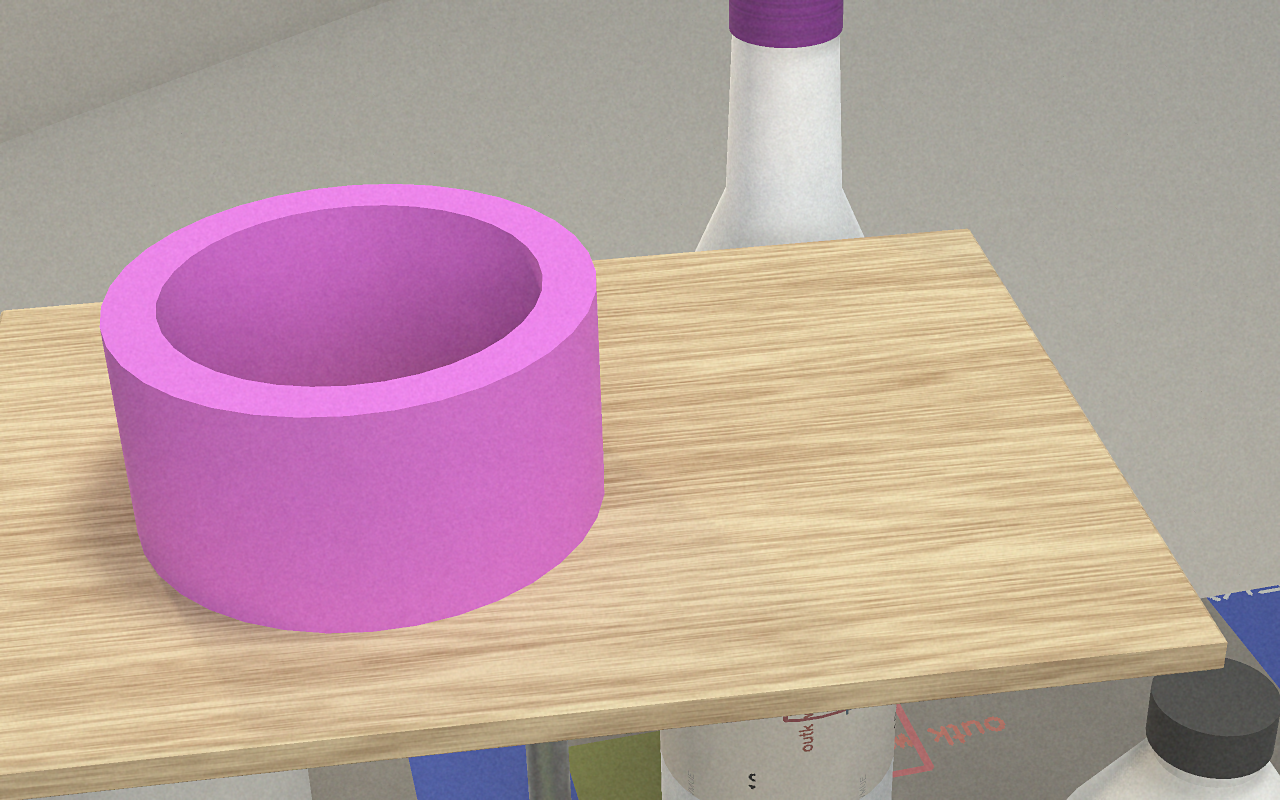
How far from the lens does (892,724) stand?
0.644 m

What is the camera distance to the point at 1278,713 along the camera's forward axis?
478 mm

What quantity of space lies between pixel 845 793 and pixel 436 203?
278 mm

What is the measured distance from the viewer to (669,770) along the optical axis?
0.653 meters

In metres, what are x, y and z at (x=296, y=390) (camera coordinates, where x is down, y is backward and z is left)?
(-0.002, -0.370, 0.062)

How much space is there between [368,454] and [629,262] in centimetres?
16.2

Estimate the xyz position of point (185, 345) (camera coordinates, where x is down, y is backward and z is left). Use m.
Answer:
(-0.011, -0.421, 0.094)

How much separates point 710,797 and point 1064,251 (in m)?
2.562

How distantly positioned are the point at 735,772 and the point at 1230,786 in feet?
0.600

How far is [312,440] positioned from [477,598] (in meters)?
0.049

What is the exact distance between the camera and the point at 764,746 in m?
0.618

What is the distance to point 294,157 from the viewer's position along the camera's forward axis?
3467mm

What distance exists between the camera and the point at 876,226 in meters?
3.187

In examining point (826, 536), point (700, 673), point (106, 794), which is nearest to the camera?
point (700, 673)

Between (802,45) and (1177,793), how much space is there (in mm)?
208

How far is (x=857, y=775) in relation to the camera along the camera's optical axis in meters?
0.633

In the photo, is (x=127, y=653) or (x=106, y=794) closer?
(x=127, y=653)

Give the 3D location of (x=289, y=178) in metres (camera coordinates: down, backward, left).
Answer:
(-0.368, -3.394, 0.583)

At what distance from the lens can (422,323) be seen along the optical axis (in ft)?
1.476

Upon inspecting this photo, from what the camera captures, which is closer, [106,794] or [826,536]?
[826,536]

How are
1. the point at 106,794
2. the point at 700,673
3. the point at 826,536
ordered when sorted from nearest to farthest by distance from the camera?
the point at 700,673, the point at 826,536, the point at 106,794

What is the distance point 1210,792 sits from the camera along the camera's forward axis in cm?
48.2
